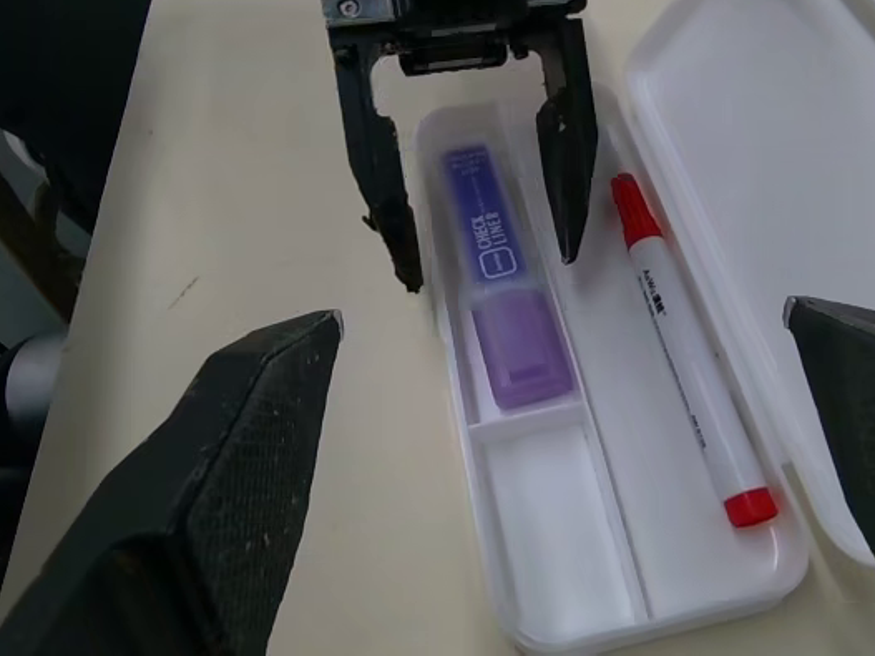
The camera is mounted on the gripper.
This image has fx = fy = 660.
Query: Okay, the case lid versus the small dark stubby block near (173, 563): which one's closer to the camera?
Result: The small dark stubby block.
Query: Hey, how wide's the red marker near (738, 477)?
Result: 0.5 in.
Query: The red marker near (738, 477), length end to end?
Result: 5.0 in.
